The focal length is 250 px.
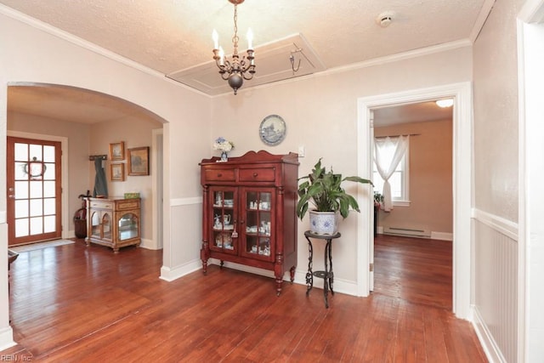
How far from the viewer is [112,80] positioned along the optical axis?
2.46 m

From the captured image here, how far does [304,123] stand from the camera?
288 cm

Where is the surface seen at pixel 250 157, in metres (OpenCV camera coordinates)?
(-0.26, -0.28, 2.97)

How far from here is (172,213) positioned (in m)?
3.04

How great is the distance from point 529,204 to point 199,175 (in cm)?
315

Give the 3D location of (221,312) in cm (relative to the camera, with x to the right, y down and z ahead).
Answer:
(-46, 118, 225)

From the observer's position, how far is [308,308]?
91.7 inches

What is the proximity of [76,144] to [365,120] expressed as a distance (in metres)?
5.80

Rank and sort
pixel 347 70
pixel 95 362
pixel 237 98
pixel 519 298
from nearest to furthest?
pixel 519 298 < pixel 95 362 < pixel 347 70 < pixel 237 98

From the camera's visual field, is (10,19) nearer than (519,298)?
No

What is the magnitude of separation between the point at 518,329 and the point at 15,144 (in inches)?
269

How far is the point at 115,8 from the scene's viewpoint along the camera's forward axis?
1796 millimetres

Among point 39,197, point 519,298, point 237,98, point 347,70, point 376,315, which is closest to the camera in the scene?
point 519,298

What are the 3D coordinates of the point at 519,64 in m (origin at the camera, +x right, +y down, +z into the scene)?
(1.25, -0.59, 1.25)

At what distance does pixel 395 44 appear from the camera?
7.37ft

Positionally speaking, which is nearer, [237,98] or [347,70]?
[347,70]

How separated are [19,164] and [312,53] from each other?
18.0 feet

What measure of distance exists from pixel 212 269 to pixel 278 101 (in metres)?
2.34

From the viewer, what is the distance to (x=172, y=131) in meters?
3.04

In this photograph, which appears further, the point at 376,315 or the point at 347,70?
the point at 347,70

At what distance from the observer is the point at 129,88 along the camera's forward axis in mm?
2609

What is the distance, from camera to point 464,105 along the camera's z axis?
214 cm

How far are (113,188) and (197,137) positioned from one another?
2.84m
